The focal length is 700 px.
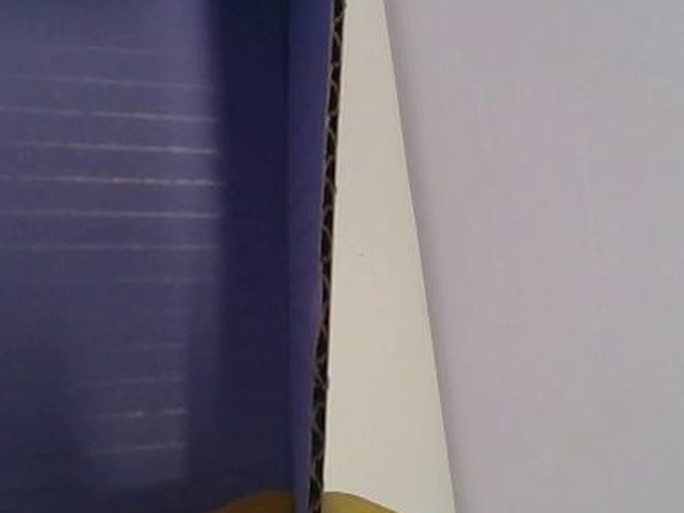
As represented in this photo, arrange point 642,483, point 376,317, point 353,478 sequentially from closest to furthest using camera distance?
point 353,478 < point 376,317 < point 642,483

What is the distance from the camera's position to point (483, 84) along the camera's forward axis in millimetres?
483

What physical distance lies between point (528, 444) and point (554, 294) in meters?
0.114

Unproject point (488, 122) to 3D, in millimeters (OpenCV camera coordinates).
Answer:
(100, -92, 485)

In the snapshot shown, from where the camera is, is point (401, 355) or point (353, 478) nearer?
point (353, 478)

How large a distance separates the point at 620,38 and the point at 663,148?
7.4 centimetres

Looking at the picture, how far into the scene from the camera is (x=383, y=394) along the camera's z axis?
0.421 m

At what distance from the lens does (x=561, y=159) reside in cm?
46.8

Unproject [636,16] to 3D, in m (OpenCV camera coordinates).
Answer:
(0.181, -0.147, 0.437)

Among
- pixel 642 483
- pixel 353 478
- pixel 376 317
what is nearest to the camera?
pixel 353 478

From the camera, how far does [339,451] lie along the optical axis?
0.357 m

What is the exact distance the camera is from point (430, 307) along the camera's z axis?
1.727 ft

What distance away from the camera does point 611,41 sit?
445 millimetres

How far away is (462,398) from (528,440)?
56mm

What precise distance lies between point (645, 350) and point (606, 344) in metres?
0.024

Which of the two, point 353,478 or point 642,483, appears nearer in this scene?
point 353,478

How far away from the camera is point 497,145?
1.591ft

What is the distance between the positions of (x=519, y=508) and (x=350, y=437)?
0.218 m

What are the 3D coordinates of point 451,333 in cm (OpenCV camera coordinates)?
(8.1, 5.8, 52.1)

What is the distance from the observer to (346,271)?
1.266 ft

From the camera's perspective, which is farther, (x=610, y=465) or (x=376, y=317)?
(x=610, y=465)

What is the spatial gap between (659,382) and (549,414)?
3.03 inches

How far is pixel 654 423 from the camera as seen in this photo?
0.469 meters
